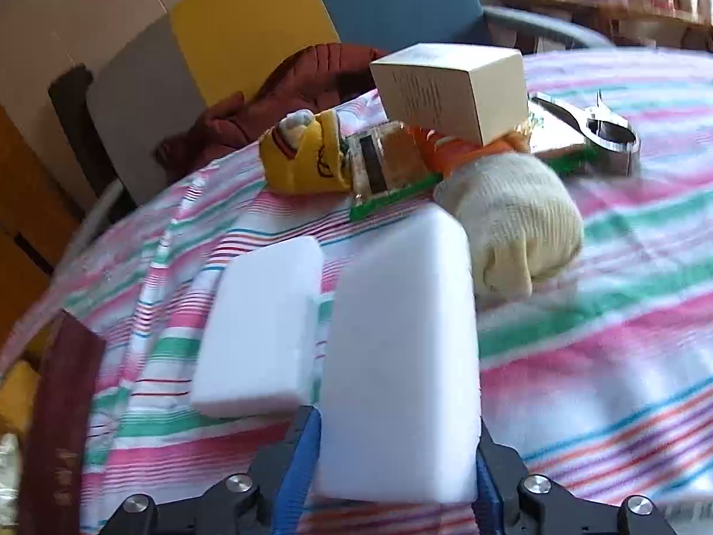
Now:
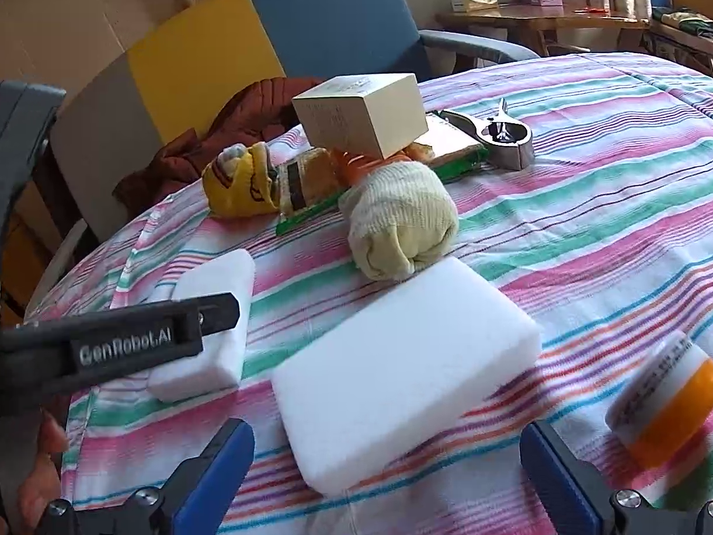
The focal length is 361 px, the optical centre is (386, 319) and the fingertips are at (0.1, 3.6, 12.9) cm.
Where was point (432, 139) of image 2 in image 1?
[531, 128]
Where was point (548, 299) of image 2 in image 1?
[672, 344]
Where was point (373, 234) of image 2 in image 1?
[496, 246]
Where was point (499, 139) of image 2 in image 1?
[606, 140]
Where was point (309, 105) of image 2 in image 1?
[395, 73]
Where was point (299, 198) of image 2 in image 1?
[378, 179]
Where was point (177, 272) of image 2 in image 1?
[227, 255]
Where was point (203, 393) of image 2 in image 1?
[257, 414]
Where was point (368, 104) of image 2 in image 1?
[473, 80]
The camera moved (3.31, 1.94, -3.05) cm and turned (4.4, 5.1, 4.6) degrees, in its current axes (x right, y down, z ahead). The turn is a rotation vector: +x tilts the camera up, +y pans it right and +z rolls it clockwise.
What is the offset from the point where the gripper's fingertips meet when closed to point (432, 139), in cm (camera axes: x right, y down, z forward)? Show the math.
Same point in image 1: (531, 128)
Lens distortion: too large to triangulate
Estimated depth ~ 24.6 cm
Right of the camera ~ 3.5 cm
Down from the camera ~ -13.6 cm
From the fingertips = (right, down, depth) - fingertips = (3.5, -13.6, 24.6) - (0.1, 3.6, 12.9) = (3.4, -17.2, 11.7) cm
If I closed now, would that point be between the fingertips? no
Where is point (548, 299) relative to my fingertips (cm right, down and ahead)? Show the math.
Same point in image 1: (672, 344)
Lens distortion: too large to triangulate
Estimated depth ~ 15.1 cm
Right of the camera ~ 7.3 cm
Down from the camera ~ -0.9 cm
From the fingertips = (right, down, depth) - fingertips = (7.3, -0.9, 15.1) - (0.1, 3.6, 12.9) = (7.2, -4.5, 2.2) cm
If I closed now, would that point be between the fingertips? no
